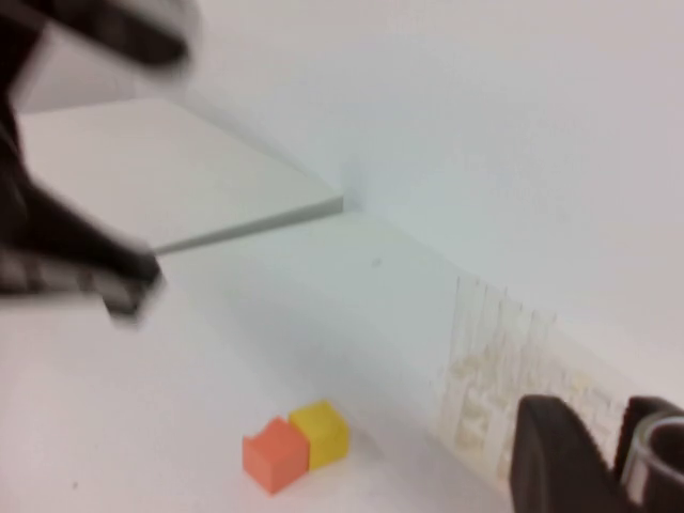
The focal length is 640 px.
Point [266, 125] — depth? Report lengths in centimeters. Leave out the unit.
105.9
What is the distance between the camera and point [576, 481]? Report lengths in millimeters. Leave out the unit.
83
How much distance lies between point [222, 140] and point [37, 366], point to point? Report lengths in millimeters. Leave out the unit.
611
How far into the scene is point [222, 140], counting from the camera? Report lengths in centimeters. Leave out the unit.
110.8
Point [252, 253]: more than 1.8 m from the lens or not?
No.
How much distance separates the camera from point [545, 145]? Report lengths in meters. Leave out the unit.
0.645
